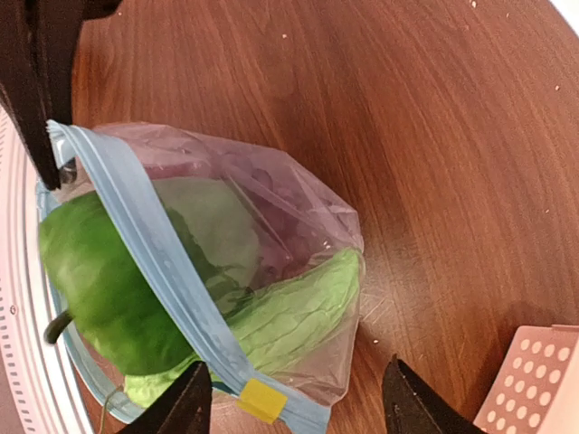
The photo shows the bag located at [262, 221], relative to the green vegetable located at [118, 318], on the right.
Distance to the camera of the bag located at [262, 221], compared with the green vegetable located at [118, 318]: farther.
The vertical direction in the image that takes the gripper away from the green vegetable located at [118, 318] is down.
